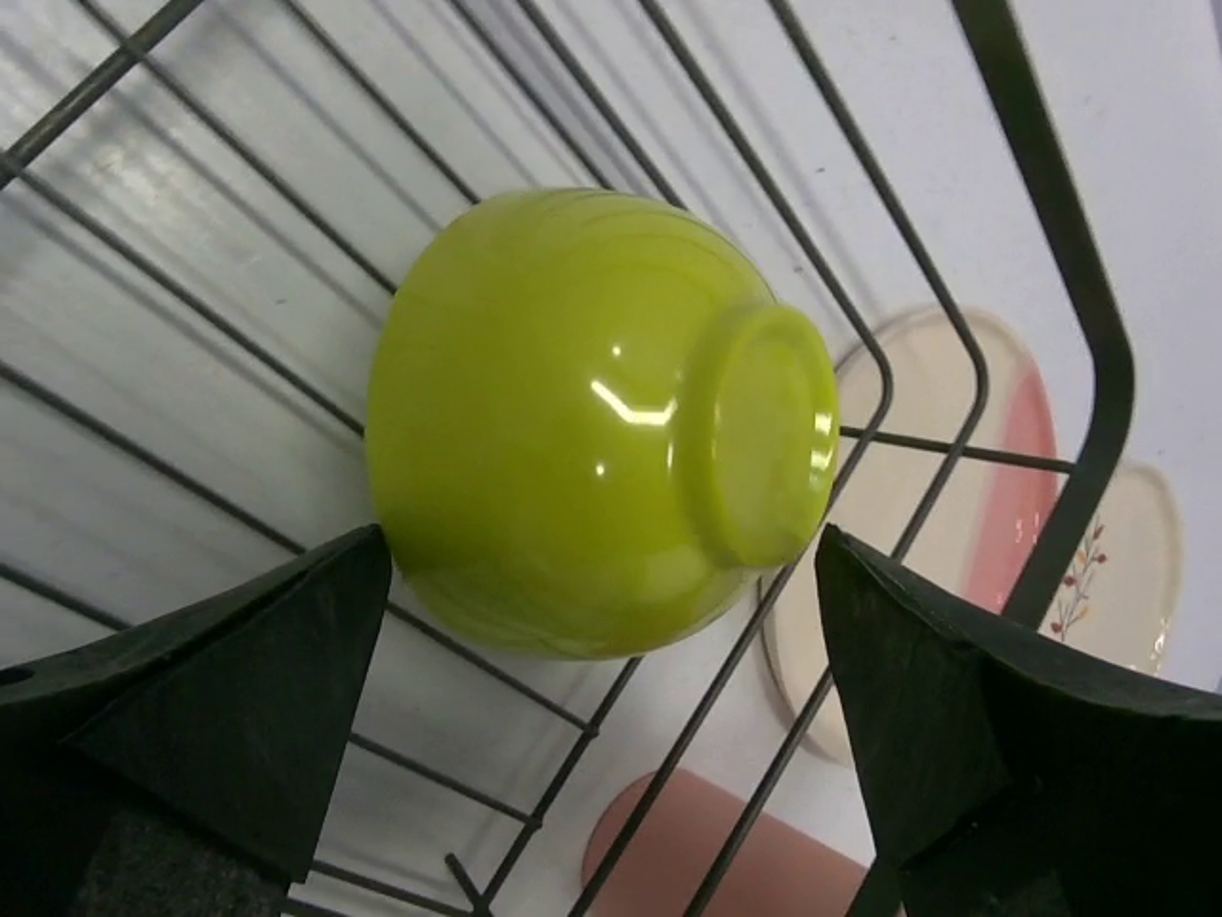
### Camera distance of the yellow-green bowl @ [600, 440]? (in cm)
The depth is 12.1 cm.

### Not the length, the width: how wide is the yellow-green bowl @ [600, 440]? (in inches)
I'd estimate 3.5 in.

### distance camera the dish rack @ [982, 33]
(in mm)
Roughly 146 mm from the viewpoint.

